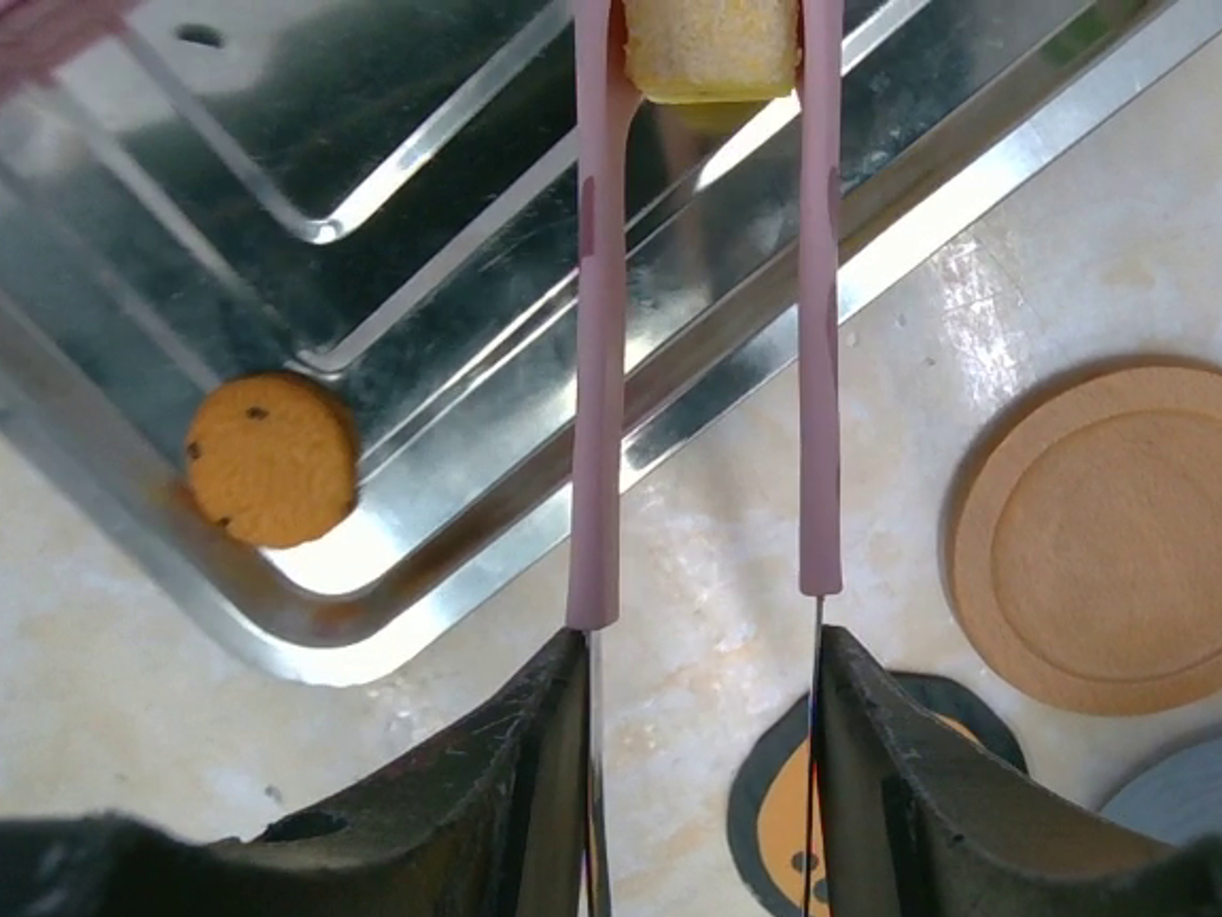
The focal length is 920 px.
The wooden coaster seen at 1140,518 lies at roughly 21.6 centimeters from the camera.
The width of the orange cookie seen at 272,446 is 4.1 centimeters.
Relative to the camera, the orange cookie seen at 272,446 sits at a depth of 21.7 centimeters.
